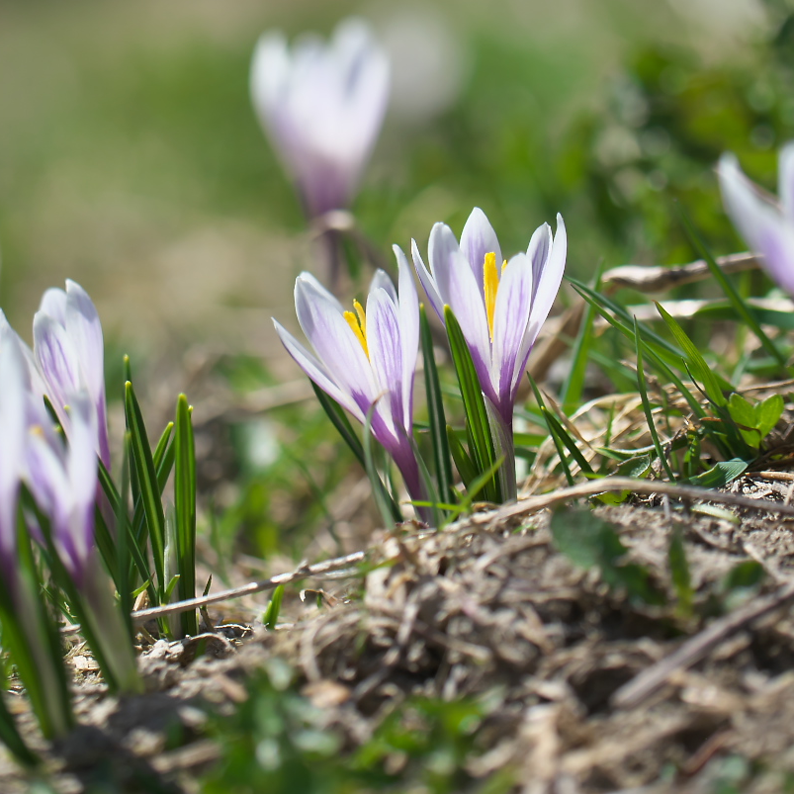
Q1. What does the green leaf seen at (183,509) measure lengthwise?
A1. About 0.054 metres

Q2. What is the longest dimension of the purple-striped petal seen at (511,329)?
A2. About 0.036 metres

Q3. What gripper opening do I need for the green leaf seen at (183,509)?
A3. About 0.004 metres

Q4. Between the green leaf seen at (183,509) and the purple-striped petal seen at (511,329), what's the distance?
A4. About 0.084 metres

